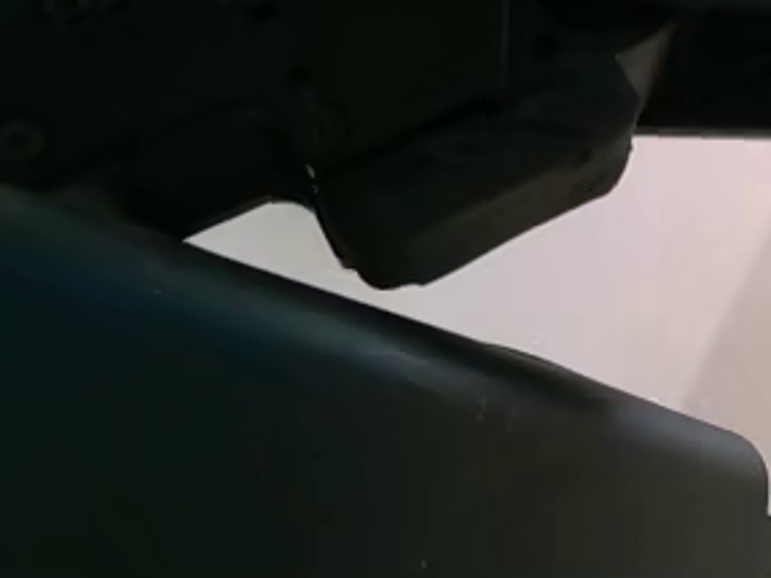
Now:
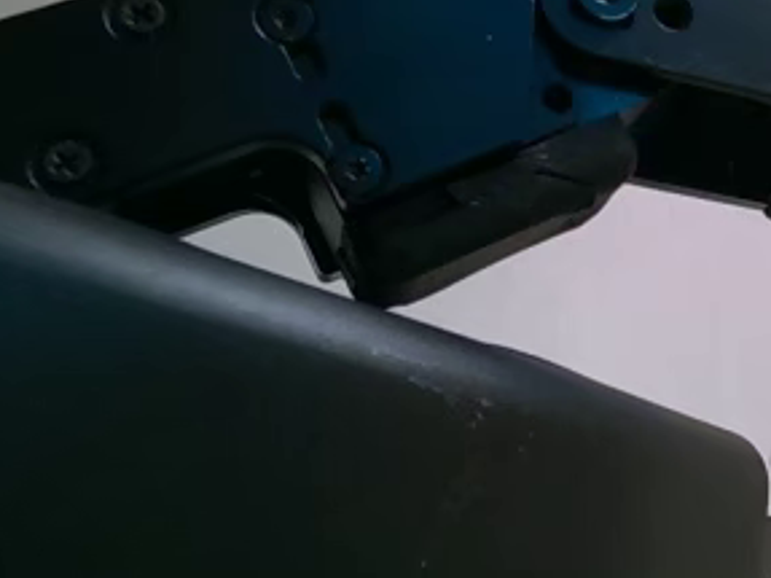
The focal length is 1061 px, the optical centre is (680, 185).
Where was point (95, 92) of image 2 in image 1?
on the gripper
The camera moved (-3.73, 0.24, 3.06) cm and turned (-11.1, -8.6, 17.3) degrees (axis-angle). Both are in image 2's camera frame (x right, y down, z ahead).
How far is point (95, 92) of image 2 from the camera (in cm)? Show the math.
In image 1: it moves with the camera, so can't triangulate
Depth by eye ≈ 7.4 cm
